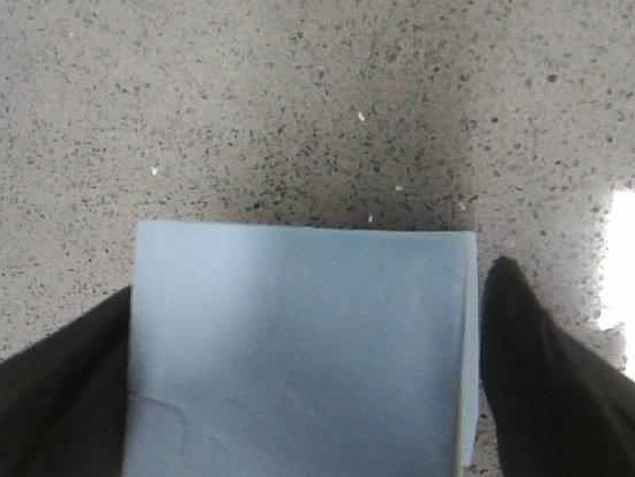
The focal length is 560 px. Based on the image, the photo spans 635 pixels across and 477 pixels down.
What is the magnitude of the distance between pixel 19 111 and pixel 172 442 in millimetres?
228

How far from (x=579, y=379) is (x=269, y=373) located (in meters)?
0.04

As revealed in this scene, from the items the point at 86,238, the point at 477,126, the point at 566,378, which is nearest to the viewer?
the point at 566,378

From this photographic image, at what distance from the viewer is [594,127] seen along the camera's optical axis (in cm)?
18.7

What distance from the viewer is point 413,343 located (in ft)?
0.28

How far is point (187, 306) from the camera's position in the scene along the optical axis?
0.09 m

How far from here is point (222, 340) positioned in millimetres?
89

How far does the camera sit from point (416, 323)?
0.09 meters

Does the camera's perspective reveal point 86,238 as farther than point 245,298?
Yes

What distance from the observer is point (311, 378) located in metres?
0.09

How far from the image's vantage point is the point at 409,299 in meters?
0.09

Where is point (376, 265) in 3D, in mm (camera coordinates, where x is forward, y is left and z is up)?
(85, -9, -4)

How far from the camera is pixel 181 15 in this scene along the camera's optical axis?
0.24 meters

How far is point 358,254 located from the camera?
85 millimetres

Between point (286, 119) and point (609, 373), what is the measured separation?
0.17m

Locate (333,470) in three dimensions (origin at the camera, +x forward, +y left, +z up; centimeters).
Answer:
(8.6, -0.2, -3.4)

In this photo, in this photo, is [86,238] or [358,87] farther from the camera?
[86,238]

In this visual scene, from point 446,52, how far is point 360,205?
0.210ft

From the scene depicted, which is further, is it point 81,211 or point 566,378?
point 81,211

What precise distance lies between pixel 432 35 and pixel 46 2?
0.595 ft

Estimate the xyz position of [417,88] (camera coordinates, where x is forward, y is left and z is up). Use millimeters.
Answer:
(206, -37, 56)

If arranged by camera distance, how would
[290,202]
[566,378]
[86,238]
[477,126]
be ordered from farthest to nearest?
1. [86,238]
2. [290,202]
3. [477,126]
4. [566,378]

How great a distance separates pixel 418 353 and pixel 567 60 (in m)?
0.15
